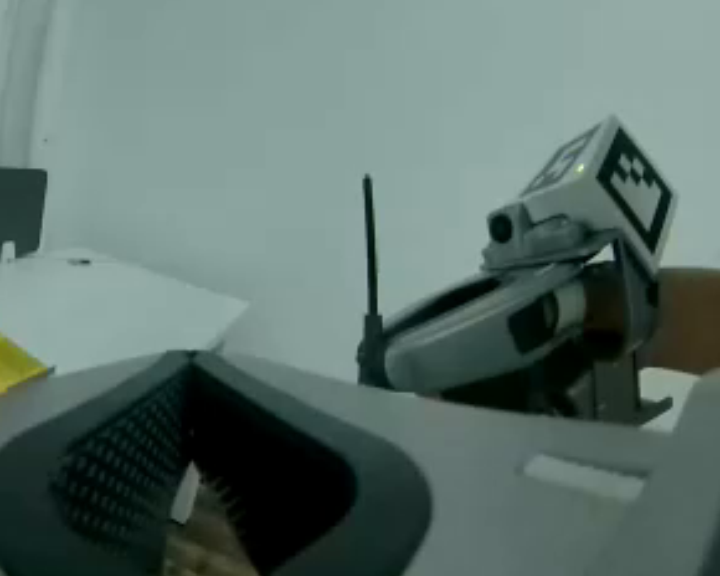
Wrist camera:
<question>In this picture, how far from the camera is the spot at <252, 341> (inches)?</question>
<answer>41.7 in</answer>
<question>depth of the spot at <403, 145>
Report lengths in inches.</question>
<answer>36.9 in</answer>
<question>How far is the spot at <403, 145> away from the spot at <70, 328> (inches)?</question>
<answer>33.9 in</answer>
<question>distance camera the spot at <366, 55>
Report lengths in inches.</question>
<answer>34.3 in</answer>
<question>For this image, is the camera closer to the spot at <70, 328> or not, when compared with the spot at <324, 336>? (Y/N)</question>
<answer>Y</answer>
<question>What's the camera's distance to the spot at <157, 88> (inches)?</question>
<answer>33.0 in</answer>
